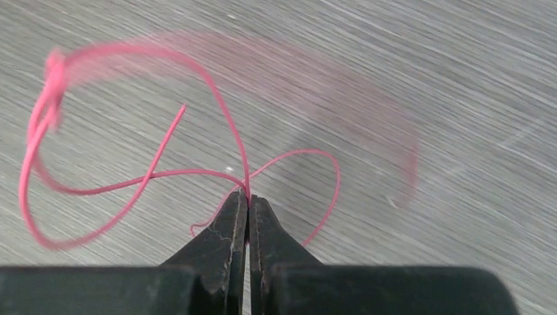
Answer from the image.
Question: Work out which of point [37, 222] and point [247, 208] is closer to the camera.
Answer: point [247, 208]

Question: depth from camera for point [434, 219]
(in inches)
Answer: 8.9

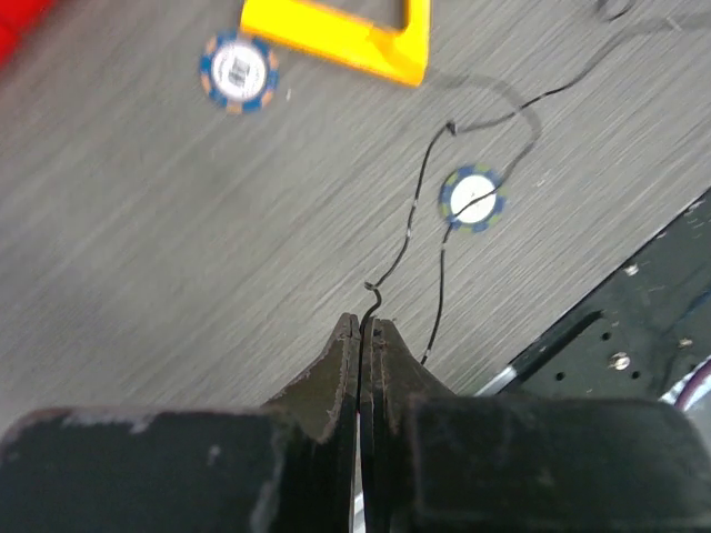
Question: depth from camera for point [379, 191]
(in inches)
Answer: 11.0

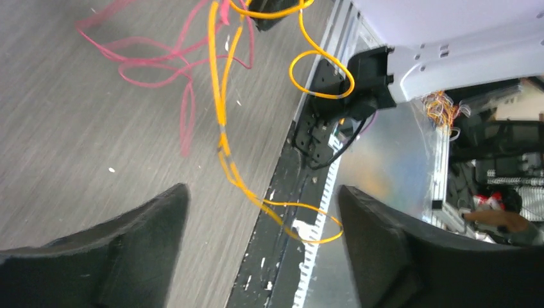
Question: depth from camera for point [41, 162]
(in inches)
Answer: 9.9

